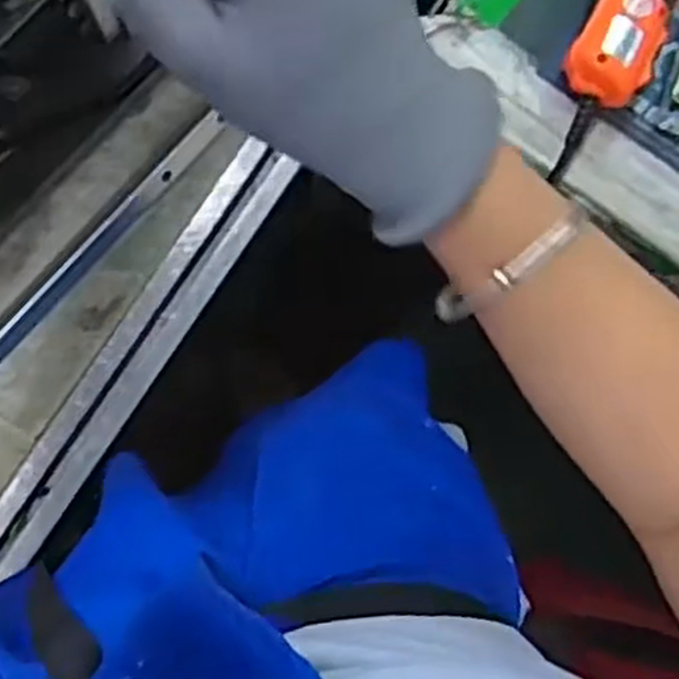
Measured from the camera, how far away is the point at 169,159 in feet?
1.945

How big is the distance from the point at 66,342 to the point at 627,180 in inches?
14.98

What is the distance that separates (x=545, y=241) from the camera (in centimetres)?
31.0

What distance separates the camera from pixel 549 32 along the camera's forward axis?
603 millimetres

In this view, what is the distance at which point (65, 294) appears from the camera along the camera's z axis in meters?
0.586

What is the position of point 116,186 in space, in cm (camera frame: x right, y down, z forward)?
(-14.7, -10.1, 59.2)

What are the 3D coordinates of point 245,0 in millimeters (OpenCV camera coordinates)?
(-28, -99, 263)

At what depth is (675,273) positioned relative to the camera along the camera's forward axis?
2.101 feet

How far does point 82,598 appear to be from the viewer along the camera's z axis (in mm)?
422

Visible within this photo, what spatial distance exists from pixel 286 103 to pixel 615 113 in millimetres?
393

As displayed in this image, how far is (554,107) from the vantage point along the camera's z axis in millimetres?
599

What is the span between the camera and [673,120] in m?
0.613

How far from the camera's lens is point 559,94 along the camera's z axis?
598 millimetres

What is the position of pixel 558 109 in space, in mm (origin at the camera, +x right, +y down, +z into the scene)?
(138, -148, 597)
